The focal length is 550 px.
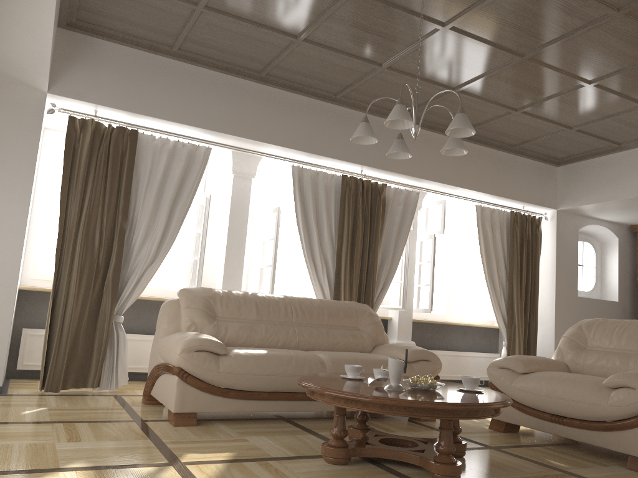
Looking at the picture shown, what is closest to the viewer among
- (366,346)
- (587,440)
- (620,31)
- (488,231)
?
(587,440)

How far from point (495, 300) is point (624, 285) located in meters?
2.20

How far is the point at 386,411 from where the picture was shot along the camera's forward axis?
258cm

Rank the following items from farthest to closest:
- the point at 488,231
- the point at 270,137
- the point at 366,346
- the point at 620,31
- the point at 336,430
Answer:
1. the point at 488,231
2. the point at 270,137
3. the point at 366,346
4. the point at 620,31
5. the point at 336,430

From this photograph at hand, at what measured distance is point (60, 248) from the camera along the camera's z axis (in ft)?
14.5

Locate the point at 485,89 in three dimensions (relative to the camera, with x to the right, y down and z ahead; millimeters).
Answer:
(1517, -1364, 5028)

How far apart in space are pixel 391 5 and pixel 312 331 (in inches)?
98.8

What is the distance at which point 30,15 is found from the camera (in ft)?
10.3

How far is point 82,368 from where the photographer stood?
443 cm

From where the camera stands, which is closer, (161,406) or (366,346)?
(161,406)

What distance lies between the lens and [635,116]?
211 inches

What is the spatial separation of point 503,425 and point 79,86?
166 inches

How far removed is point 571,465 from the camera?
10.4 ft

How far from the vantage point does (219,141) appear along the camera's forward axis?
5216mm

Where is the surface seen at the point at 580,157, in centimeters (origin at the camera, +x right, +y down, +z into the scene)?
(315, -98, 664)

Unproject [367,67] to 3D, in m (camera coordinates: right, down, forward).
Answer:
(0.42, -1.48, 4.78)

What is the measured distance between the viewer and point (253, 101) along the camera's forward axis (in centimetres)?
513

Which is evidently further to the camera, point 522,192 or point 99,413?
point 522,192

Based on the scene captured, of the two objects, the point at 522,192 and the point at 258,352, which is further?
the point at 522,192

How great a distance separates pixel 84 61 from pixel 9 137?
854 mm

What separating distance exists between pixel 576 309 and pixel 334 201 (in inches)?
141

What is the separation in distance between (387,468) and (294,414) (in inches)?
56.3

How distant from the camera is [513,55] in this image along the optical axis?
433 cm
